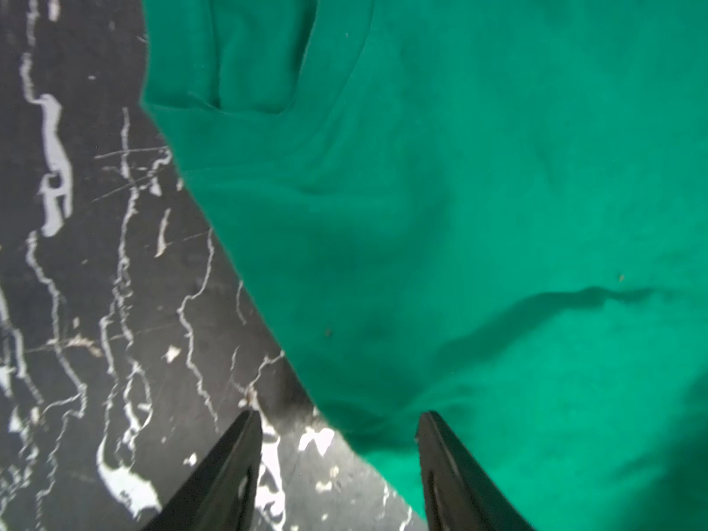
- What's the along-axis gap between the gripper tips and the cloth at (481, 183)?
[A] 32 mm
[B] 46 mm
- B
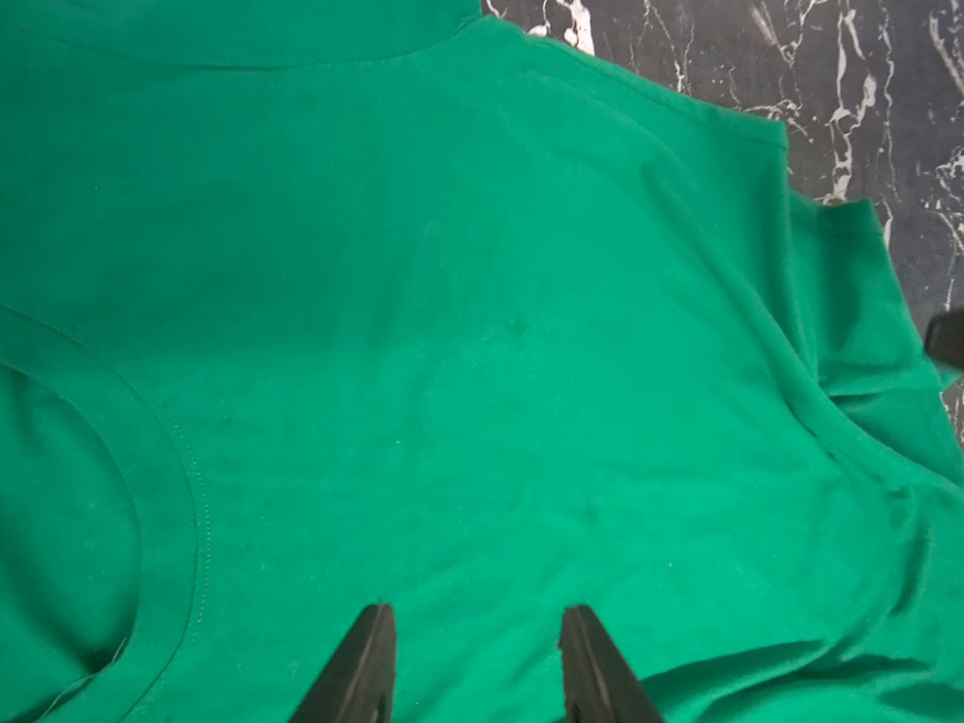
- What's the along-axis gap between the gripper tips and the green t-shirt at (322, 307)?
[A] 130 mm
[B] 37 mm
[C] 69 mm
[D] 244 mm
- A
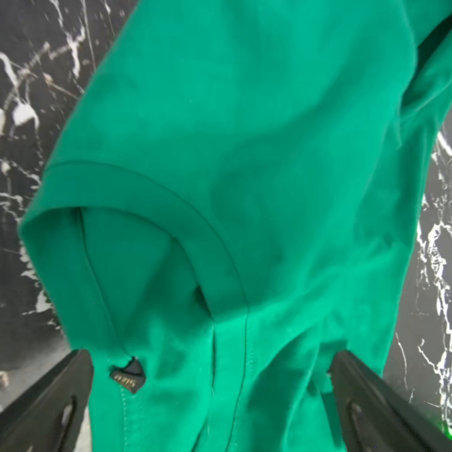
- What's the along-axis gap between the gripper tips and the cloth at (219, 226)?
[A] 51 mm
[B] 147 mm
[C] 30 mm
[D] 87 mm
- A
